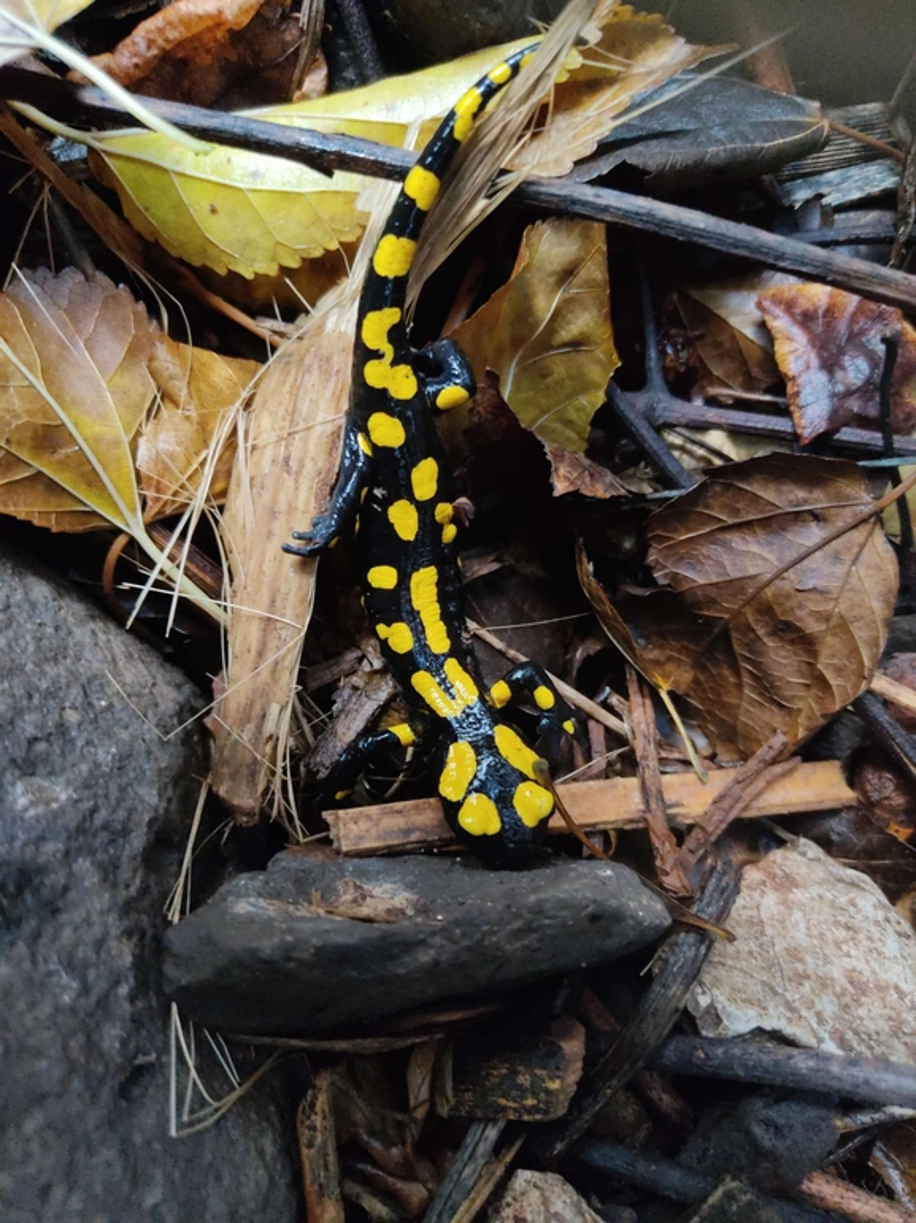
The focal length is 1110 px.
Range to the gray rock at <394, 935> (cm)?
19.8 cm
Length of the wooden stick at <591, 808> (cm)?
11.0 cm
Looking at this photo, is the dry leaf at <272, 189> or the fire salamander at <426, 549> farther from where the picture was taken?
The fire salamander
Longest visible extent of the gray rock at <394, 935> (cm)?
9.1 cm
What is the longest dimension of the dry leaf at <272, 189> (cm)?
9.0 cm
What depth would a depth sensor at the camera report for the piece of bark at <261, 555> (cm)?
24.0 cm
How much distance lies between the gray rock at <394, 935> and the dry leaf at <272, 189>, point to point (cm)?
15.1 cm
